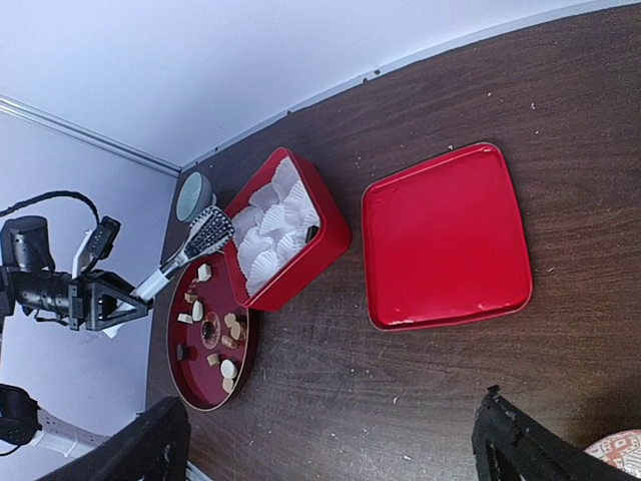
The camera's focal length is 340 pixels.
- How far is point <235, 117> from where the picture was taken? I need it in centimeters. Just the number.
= 69.3
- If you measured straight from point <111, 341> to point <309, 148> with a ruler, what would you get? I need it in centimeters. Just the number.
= 70.9
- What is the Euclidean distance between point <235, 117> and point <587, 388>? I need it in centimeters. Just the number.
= 75.1
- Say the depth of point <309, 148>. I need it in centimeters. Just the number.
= 54.6
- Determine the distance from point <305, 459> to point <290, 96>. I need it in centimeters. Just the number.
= 60.9
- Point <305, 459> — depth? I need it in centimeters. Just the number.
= 39.0
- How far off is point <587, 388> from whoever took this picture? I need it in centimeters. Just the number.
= 21.8
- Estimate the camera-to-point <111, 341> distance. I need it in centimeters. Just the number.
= 74.4
